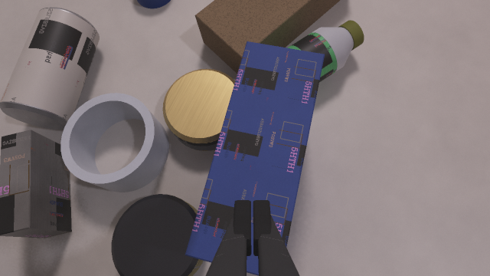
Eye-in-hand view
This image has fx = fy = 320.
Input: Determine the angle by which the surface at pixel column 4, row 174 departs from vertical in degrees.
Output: 90
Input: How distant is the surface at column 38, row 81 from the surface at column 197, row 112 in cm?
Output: 16
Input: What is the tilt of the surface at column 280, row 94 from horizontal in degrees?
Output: 0
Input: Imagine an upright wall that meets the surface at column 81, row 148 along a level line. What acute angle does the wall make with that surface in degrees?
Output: 0
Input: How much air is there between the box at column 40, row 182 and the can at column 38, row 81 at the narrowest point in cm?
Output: 2
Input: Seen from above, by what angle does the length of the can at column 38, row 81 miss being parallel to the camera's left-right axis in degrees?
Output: 81
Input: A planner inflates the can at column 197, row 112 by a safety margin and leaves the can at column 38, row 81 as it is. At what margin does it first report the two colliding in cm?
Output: 10
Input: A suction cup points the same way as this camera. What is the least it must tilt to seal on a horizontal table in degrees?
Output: 20
